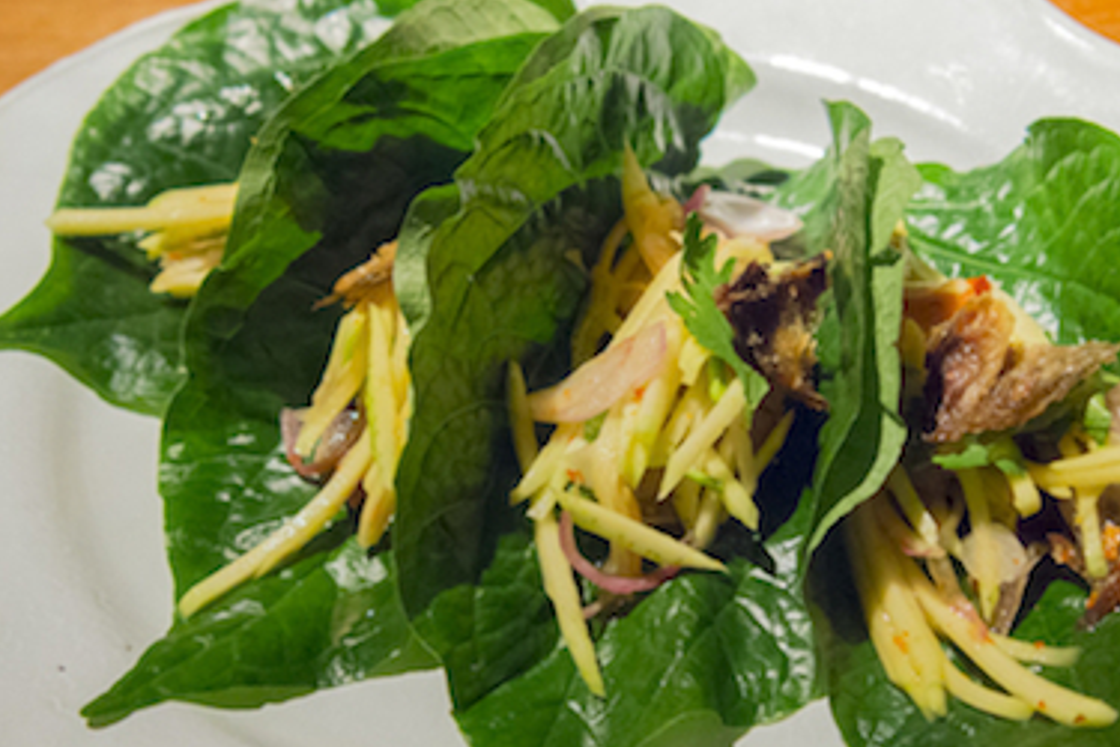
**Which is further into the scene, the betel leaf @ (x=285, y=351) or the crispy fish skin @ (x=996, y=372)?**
betel leaf

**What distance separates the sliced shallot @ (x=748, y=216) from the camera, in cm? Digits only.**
21.4

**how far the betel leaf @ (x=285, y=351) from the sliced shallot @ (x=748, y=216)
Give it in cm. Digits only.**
8.7

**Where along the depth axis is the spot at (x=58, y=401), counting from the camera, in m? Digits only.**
0.216

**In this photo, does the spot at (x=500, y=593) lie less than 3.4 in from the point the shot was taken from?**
nope

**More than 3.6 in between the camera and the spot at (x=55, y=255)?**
yep

